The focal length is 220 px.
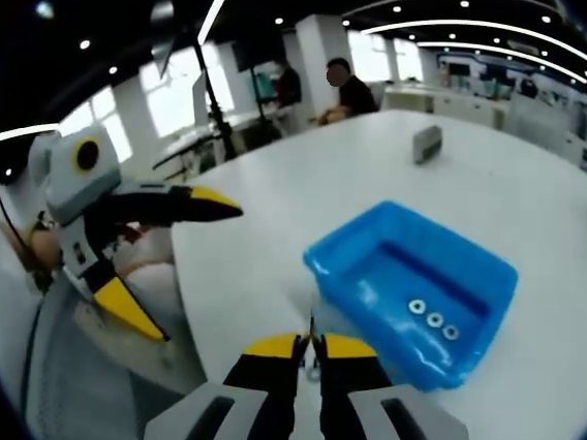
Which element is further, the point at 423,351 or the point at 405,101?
the point at 405,101

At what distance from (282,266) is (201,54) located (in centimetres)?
93.9

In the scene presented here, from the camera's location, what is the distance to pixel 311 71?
3.351m

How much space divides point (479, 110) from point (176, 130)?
4.498m

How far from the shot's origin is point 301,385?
14.2cm

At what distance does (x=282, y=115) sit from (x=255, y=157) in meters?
1.772

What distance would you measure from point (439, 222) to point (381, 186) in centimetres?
13.5

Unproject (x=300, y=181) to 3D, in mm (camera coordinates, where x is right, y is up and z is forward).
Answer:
(14, 81, 454)

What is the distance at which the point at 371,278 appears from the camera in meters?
0.214

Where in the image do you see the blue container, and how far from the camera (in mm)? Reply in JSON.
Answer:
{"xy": [359, 278], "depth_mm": 218}

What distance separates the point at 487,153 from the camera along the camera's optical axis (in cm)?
40.7

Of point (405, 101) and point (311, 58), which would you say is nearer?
point (405, 101)

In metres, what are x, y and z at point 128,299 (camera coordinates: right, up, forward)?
(-0.086, -0.039, 0.084)

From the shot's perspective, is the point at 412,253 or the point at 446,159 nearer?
the point at 412,253

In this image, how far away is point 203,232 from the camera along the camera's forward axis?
0.374 m

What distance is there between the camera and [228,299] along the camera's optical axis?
23.8cm

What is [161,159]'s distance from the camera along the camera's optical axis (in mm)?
678

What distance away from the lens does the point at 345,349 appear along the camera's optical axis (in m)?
0.085
